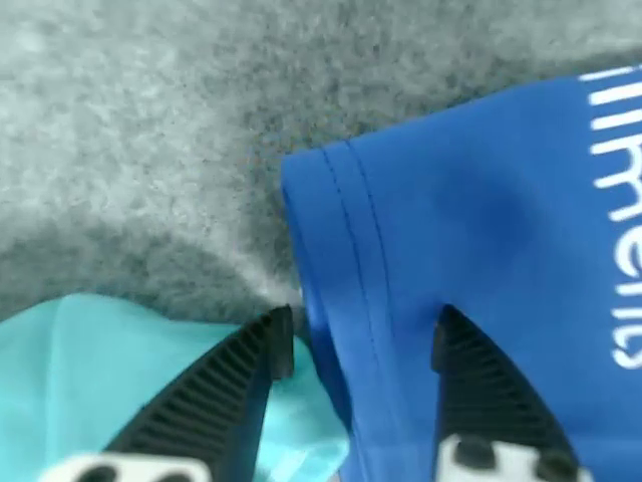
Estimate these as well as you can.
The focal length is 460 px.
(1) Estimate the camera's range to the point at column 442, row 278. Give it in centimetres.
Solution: 15
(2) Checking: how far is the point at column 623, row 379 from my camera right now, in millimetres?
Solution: 154
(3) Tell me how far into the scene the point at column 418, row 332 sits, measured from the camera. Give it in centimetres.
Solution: 15
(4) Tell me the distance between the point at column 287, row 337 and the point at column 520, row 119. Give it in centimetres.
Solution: 10
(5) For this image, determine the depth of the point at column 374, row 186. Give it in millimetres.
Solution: 142
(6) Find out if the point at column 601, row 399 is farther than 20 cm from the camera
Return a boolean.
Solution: false
